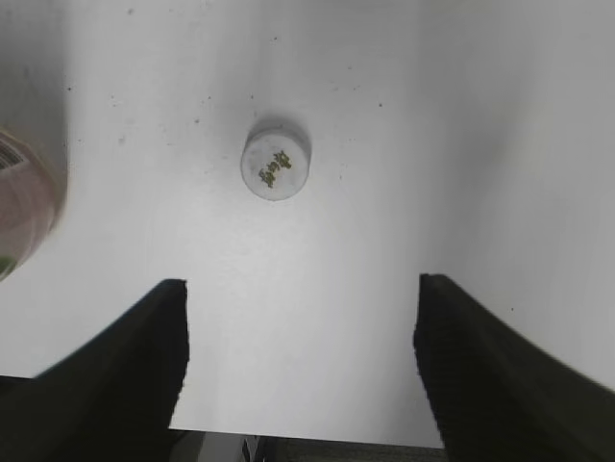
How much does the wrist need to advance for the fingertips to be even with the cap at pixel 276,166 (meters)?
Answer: Approx. 0.085 m
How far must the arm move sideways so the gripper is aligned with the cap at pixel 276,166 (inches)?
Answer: 0.4 in to the left
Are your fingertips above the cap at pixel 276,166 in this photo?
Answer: No
